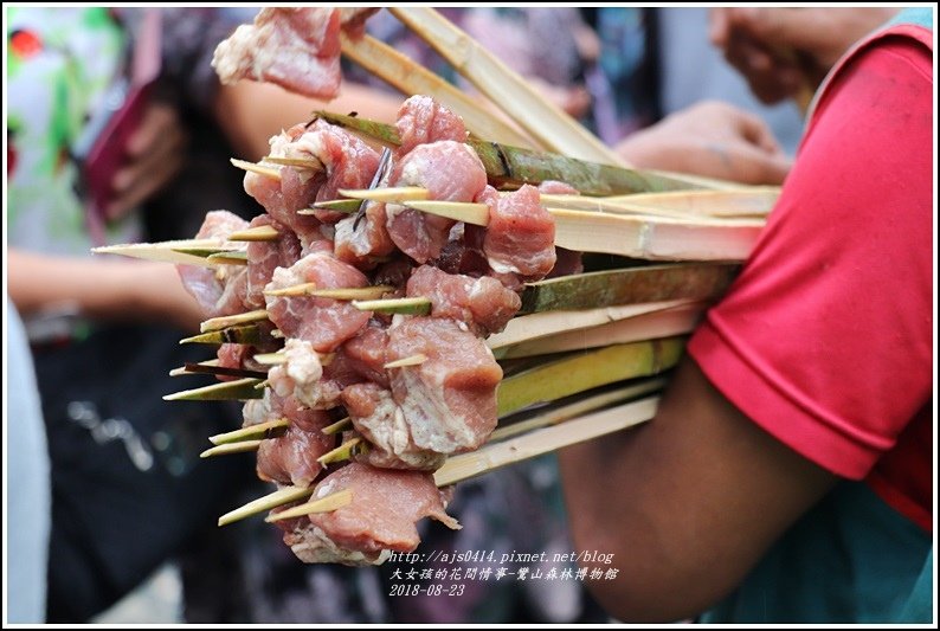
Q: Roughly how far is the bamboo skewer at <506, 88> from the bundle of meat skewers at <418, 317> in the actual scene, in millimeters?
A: My estimate is 263 millimeters.
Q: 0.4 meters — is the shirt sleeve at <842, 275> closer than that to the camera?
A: no
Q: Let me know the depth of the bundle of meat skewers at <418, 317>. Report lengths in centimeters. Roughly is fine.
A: About 68 centimeters.
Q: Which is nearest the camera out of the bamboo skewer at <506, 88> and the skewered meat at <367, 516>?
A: That's the skewered meat.
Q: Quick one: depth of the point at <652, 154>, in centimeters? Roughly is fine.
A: 107 centimeters or so.
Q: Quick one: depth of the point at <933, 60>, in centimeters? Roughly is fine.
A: 80 centimeters, roughly.
